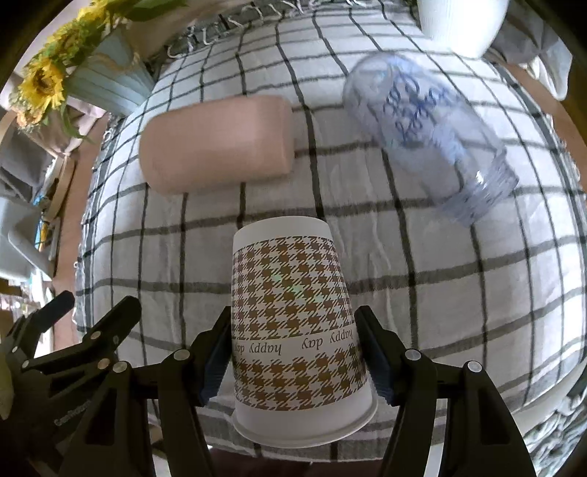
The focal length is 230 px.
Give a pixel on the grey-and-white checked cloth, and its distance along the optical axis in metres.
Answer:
(421, 300), 0.129 metres

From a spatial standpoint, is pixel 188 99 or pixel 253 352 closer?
pixel 253 352

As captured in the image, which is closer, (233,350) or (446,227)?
(233,350)

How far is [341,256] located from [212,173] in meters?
0.103

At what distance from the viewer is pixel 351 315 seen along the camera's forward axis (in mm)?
96

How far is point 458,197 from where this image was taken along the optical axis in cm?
9.8

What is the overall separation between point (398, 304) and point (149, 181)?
7.70 inches

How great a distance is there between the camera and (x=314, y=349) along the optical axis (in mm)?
78

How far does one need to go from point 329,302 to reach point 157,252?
0.565 ft

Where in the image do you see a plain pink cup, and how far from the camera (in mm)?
(220, 142), 122 mm

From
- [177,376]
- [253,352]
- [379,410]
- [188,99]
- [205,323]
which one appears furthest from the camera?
[188,99]

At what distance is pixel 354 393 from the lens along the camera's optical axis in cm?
7.5

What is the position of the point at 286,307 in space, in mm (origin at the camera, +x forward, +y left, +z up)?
(84, 4, -21)

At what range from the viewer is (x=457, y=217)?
111mm

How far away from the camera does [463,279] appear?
12.4cm

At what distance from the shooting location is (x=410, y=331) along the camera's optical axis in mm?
127

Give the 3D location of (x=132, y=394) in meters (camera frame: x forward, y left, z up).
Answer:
(0.052, 0.058, -0.051)

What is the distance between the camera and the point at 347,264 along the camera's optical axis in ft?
0.476

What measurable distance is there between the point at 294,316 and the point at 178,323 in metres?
0.134
